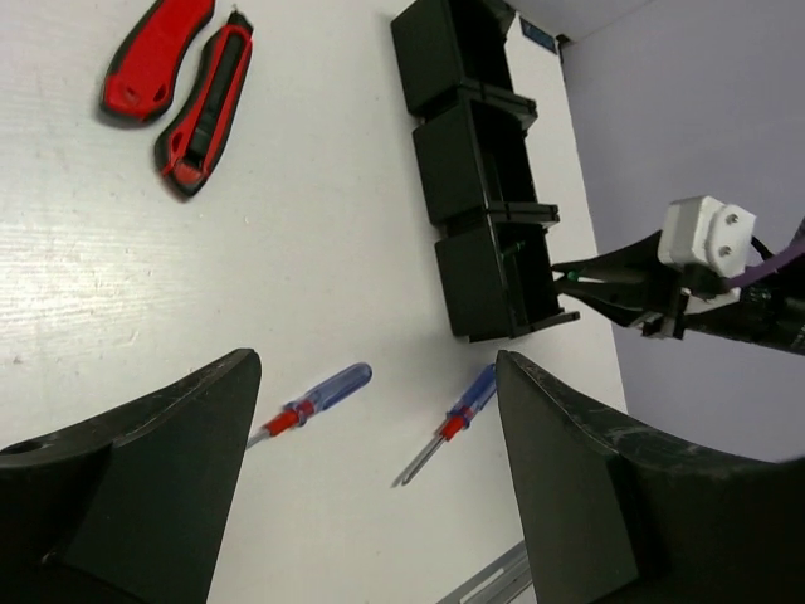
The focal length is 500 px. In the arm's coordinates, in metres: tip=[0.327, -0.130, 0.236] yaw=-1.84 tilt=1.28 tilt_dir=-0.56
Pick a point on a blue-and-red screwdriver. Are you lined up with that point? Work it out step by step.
Blue-and-red screwdriver: at (482, 390)
Going straight down, the gripper lands at: (139, 404)
Gap right in the image ≈ 0.326 m
Gap up in the image ≈ 0.032 m
Image right, in the arm's axes = (cos(yaw), sin(yaw)) = (cos(-1.84), sin(-1.84)) = (-0.266, -0.964)
Image up, in the arm's axes = (-sin(yaw), cos(yaw)) = (0.964, -0.266)
Move = gap right × image right + gap up × image up = 0.326 × (-0.266, -0.964) + 0.032 × (0.964, -0.266) = (-0.056, -0.323) m
Goal = tip + move = (0.327, -0.130) + (-0.056, -0.323) = (0.271, -0.453) m
Distance to move = √((-0.056)² + (-0.323)²) = 0.328 m
Lined up (within 0.02 m)? 0.328 ≥ 0.02, so no
